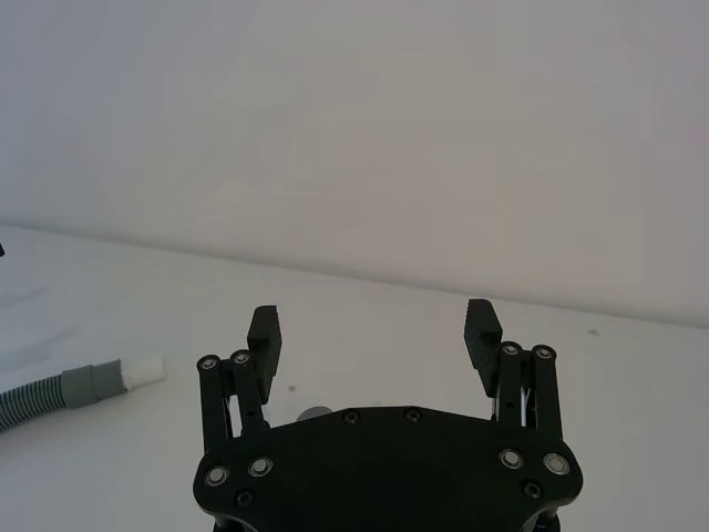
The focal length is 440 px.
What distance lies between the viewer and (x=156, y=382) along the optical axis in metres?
0.36

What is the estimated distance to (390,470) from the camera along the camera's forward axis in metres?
0.10

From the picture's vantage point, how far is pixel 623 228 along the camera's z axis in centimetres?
41.4

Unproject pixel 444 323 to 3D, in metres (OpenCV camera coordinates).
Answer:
(0.090, 0.058, 0.446)

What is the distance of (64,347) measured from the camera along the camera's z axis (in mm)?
397

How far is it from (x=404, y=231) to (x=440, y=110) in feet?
0.42

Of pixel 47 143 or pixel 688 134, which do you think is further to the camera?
pixel 47 143

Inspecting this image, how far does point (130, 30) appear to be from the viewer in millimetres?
429

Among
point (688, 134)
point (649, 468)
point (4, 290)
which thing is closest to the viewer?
point (649, 468)

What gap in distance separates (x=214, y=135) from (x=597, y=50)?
0.37 m

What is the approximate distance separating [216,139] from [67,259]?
0.23m

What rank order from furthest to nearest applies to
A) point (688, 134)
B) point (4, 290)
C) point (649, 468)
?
1. point (4, 290)
2. point (688, 134)
3. point (649, 468)

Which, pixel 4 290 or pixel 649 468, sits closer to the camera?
pixel 649 468

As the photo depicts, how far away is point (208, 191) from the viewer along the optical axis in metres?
0.51

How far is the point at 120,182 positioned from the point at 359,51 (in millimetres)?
330

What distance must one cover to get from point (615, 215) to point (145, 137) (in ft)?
1.63

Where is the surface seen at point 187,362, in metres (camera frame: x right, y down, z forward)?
(-0.152, 0.087, 0.391)

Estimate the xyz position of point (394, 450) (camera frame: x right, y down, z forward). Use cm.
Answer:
(1.0, 4.6, 10.8)

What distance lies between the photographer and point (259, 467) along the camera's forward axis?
0.348 ft

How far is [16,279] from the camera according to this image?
473 millimetres

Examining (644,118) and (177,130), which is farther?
(177,130)

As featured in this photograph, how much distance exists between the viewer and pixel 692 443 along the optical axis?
1.022 ft

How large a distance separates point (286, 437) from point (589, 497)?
0.25 metres
